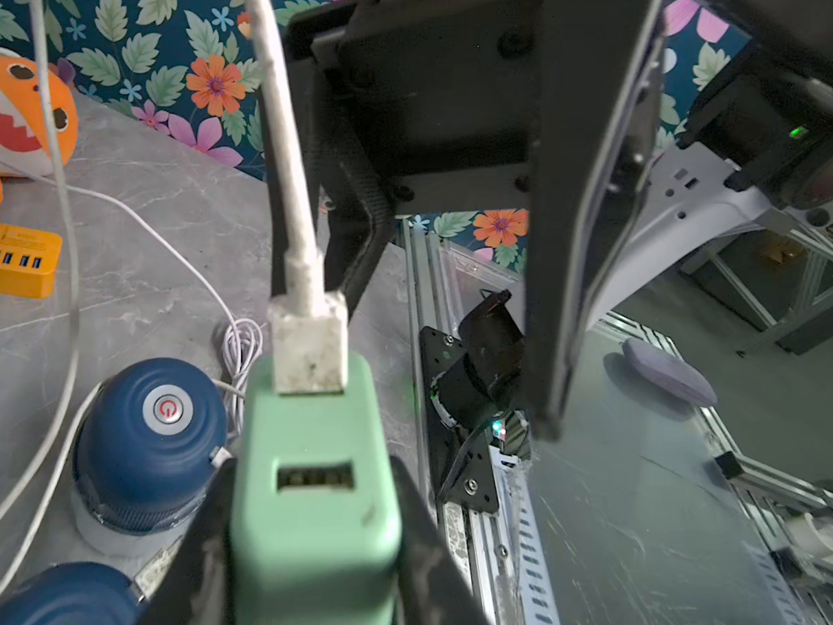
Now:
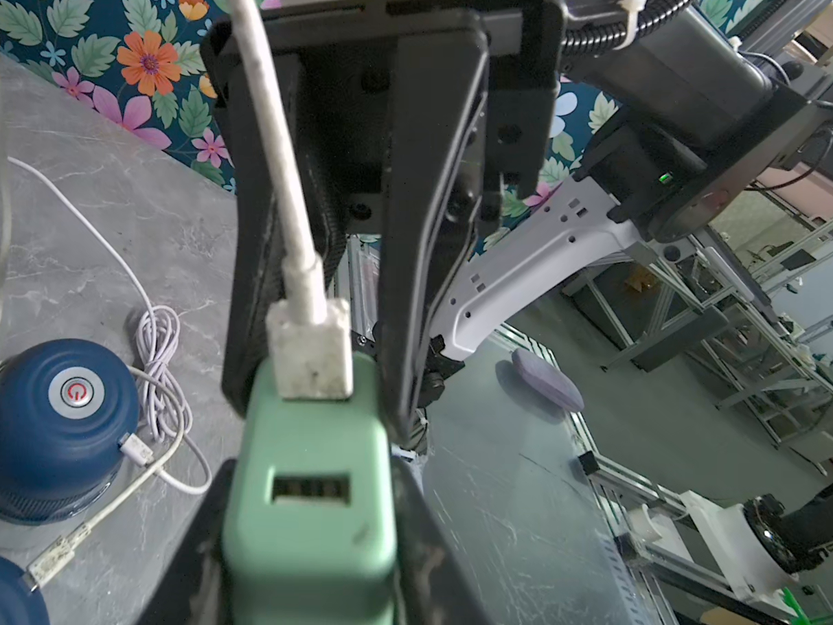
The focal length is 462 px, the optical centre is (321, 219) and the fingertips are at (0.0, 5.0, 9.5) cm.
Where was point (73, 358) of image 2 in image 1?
[162, 376]
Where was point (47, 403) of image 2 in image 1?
[141, 420]
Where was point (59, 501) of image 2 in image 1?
[160, 513]
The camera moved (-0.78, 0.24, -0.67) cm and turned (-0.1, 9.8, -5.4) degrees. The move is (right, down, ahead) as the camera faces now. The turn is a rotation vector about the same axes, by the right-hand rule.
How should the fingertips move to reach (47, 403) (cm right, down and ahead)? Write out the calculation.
Match in image 1: (141, 420)
Lens distortion: small, but non-square pixels can throw off triangulation
Estimated depth: about 25.2 cm
Right of the camera: about -14.9 cm
Down from the camera: about 9.4 cm
From the fingertips = (right, down, depth) - fingertips = (-14.9, 9.4, 25.2) - (0.0, 5.0, 9.5) = (-14.9, 4.4, 15.7) cm
Would the fingertips close on that exact spot? no
